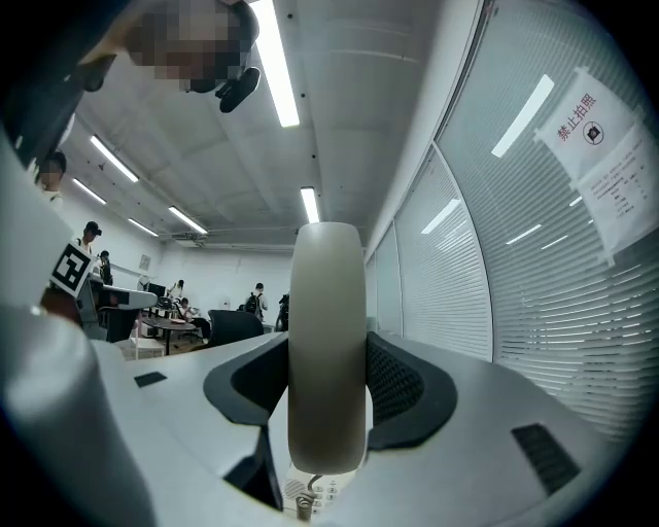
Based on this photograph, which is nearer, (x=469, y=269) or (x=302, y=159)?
(x=469, y=269)

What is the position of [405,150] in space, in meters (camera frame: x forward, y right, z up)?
(1.382, 0.801, 1.167)

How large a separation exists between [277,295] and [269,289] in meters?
0.299

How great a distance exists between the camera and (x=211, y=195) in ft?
10.678

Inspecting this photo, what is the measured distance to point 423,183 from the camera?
1.145m

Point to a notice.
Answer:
(593, 113)

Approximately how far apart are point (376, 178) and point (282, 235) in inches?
113.81

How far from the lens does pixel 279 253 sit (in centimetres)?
443.8

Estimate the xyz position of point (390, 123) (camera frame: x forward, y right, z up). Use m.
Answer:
(1.668, 0.833, 1.890)

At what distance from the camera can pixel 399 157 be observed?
1.575 meters

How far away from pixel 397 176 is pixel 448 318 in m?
1.618

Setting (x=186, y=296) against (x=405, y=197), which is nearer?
(x=405, y=197)

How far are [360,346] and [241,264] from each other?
5054 millimetres

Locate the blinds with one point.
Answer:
(535, 310)

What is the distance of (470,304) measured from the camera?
2.112ft

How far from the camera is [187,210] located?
3669 millimetres

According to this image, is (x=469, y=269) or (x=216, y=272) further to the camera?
(x=216, y=272)

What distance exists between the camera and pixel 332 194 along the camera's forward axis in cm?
321.8

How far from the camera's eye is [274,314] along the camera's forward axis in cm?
388.5
